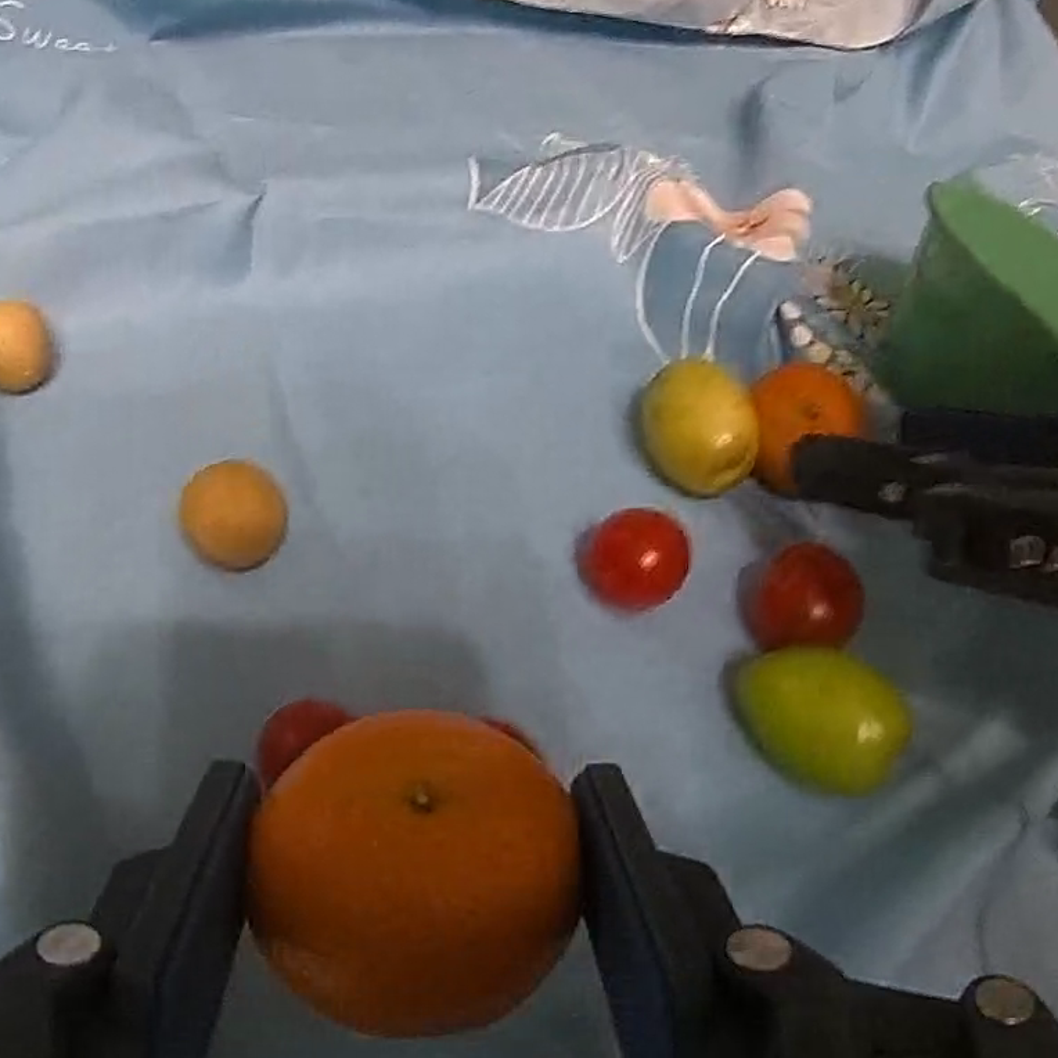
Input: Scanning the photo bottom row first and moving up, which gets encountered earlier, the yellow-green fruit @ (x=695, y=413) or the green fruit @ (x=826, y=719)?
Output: the green fruit
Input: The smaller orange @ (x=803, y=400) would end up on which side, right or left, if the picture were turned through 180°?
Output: left
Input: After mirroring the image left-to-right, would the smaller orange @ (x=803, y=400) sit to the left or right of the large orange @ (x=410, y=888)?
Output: left
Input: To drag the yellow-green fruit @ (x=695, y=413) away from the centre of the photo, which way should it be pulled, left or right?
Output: right
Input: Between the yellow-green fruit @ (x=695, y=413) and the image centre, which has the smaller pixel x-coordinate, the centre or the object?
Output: the centre
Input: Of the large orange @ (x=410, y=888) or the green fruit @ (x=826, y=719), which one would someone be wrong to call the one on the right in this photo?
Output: the large orange
